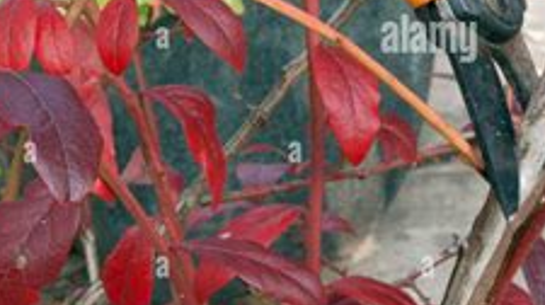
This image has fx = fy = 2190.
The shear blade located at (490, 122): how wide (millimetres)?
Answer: 13 millimetres
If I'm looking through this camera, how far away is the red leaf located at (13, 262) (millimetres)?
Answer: 635 millimetres
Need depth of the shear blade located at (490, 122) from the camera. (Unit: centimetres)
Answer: 72.7 centimetres
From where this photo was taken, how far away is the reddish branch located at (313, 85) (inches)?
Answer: 28.5 inches
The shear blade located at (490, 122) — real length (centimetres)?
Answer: 7.3 centimetres
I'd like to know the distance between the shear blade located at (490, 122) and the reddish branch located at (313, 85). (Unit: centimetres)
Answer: 6.0 centimetres
